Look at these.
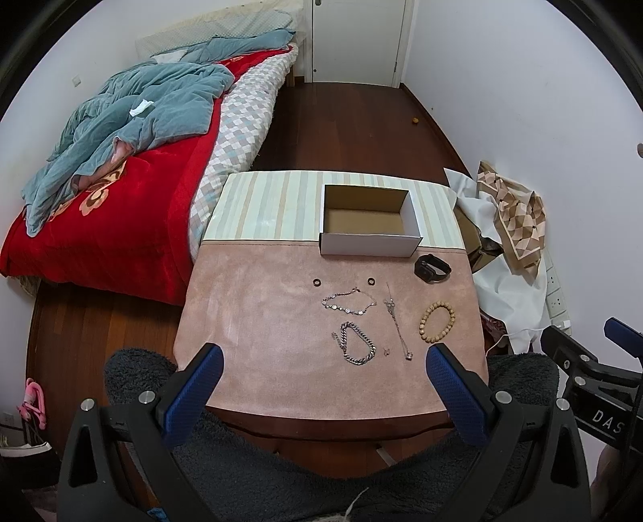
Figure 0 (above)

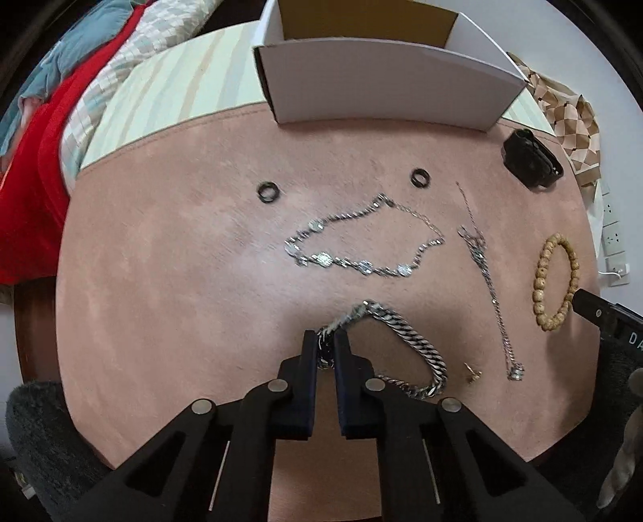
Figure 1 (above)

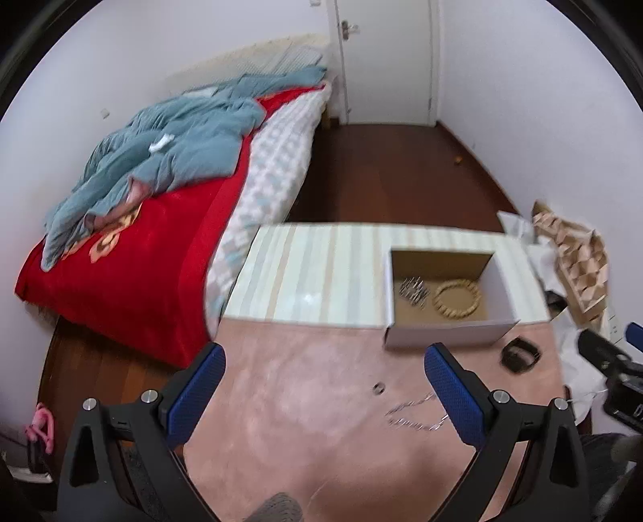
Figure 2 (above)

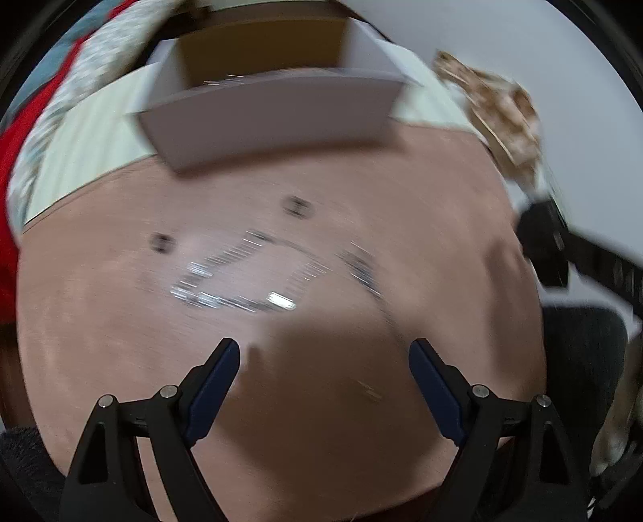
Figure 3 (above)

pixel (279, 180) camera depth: 0.167 m
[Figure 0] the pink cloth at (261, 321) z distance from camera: 0.410 m
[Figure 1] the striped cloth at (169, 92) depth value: 0.169 m
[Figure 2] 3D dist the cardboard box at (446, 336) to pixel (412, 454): 0.159 m
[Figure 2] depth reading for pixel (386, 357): 0.315 m
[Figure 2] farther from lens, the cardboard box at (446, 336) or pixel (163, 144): pixel (163, 144)
